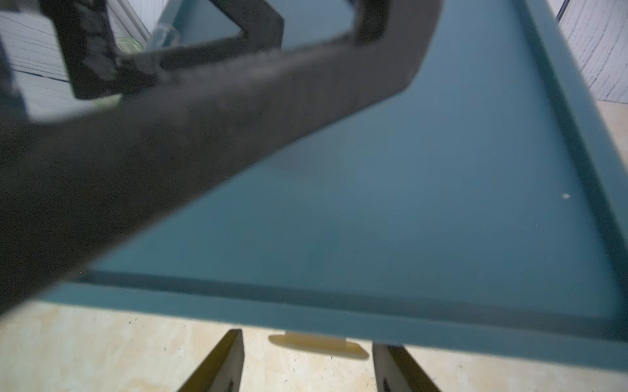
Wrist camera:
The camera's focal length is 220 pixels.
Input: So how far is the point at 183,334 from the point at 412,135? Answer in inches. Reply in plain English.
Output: The real-world distance between the point at 183,334 and the point at 412,135 is approximately 12.4 in.
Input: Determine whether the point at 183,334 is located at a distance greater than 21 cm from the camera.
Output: Yes
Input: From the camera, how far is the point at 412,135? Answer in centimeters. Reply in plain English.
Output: The point at 412,135 sits 8.4 cm from the camera.
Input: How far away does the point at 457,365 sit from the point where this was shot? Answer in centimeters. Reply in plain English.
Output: The point at 457,365 sits 23.3 cm from the camera.
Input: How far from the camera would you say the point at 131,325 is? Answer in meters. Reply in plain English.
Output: In camera coordinates, the point at 131,325 has a depth of 0.275 m.
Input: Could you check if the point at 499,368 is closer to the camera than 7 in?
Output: No
